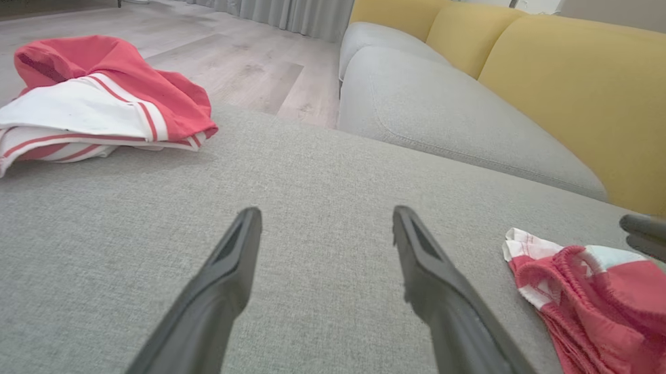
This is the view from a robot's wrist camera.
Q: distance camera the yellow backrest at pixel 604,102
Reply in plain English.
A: From the viewpoint of this photo, the yellow backrest at pixel 604,102 is 84 centimetres away.
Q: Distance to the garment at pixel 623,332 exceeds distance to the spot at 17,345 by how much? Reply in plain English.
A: The garment at pixel 623,332 is farther from the camera than the spot at 17,345 by 4 centimetres.
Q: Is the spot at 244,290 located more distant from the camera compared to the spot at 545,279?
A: No.
